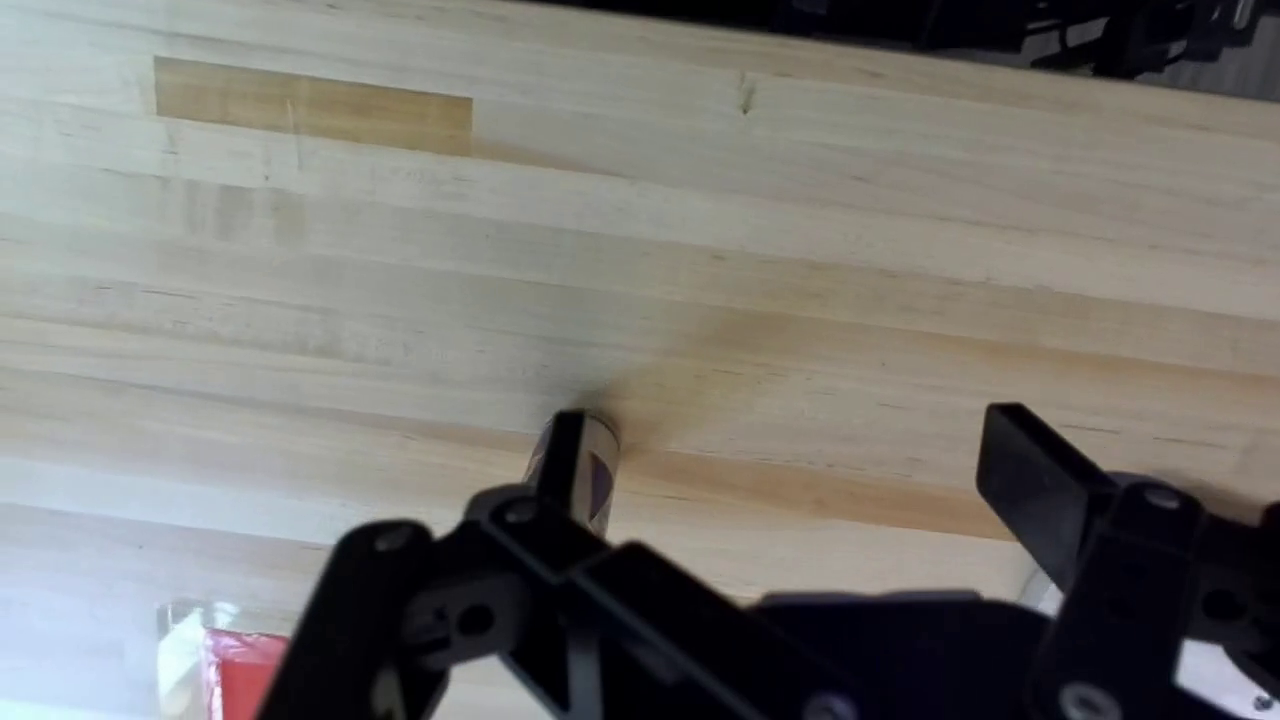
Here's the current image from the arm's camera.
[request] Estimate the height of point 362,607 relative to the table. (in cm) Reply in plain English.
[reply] It's 36.8 centimeters up.
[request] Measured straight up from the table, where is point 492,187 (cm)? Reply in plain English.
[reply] It's 0.0 centimeters up.
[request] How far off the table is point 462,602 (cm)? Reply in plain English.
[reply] Its height is 35.7 centimeters.
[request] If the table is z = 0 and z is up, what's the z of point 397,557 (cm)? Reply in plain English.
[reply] It's 35.7 centimeters up.
